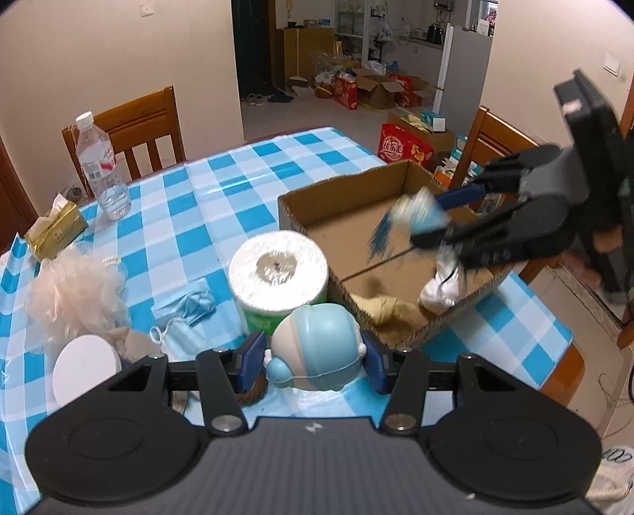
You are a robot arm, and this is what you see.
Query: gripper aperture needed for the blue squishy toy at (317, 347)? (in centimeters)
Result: 4.2 centimeters
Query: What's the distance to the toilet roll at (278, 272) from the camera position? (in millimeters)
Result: 274 millimeters
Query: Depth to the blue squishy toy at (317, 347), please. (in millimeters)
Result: 121 millimeters
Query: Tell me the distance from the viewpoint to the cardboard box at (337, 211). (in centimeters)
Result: 45.6 centimeters
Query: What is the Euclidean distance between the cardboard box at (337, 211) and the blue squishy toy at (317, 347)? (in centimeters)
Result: 35.7 centimeters
